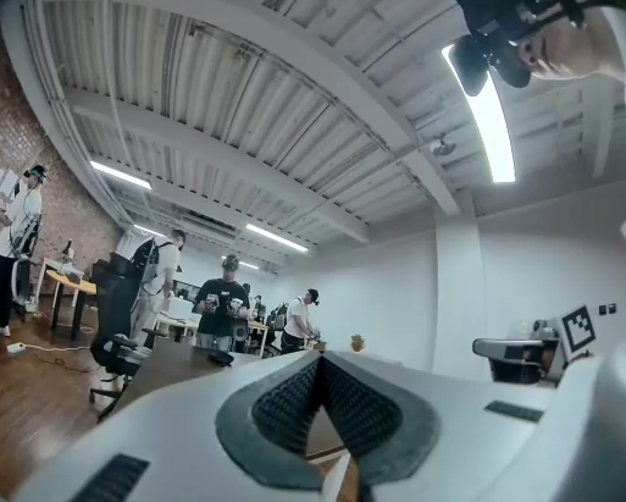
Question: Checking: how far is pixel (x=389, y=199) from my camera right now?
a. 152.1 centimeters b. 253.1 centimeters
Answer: b

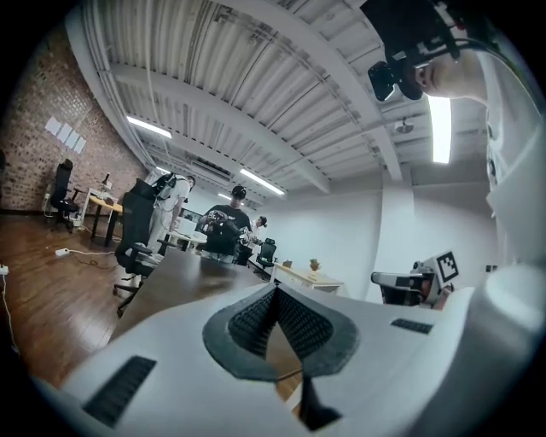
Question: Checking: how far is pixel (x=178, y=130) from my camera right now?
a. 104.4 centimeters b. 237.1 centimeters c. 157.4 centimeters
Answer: b

